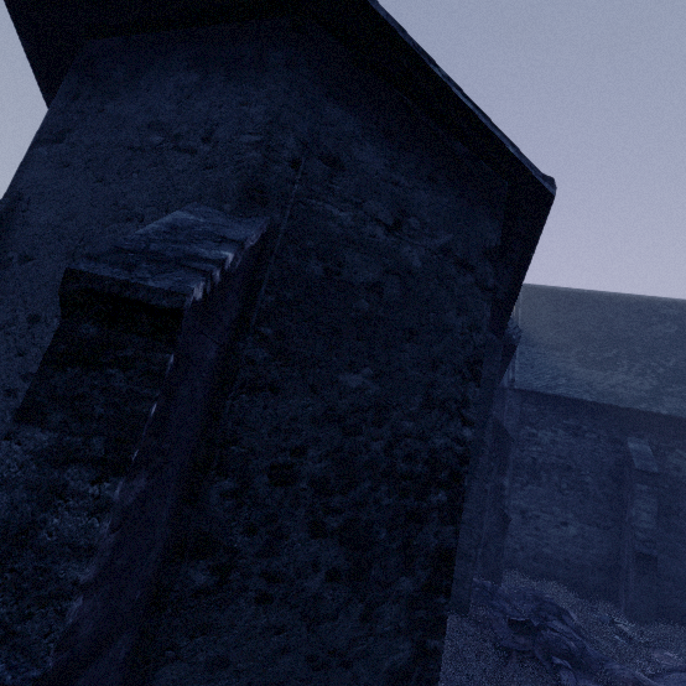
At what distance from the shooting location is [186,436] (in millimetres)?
2657

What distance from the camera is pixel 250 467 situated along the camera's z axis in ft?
10.5

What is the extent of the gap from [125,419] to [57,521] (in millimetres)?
521

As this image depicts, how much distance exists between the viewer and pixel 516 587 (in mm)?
11814

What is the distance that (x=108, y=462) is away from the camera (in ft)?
6.36

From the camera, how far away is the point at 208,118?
3.70 meters

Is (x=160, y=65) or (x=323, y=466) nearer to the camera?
(x=323, y=466)

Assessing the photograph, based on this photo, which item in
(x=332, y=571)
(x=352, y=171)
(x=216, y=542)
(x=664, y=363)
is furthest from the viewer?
(x=664, y=363)

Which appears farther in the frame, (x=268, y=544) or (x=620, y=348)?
(x=620, y=348)

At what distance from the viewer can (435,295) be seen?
4460mm

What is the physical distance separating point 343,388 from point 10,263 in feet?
11.4

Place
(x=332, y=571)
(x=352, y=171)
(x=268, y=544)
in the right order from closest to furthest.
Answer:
1. (x=268, y=544)
2. (x=332, y=571)
3. (x=352, y=171)

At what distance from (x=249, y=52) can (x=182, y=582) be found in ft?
15.3

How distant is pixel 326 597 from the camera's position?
11.4 feet

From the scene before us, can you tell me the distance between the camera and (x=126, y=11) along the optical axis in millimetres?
4100

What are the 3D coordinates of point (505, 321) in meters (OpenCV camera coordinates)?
(3.86, -0.53, 9.34)

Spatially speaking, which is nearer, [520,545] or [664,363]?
[520,545]

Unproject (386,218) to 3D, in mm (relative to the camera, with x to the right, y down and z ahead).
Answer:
(469, -1324, 4153)

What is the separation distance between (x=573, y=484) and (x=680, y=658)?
5.41m

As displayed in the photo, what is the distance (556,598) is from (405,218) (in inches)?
524

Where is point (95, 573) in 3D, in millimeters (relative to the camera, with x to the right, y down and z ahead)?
(-1174, 1095, 1931)

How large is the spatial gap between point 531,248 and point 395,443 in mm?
4117

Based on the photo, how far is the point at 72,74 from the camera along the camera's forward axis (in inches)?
179
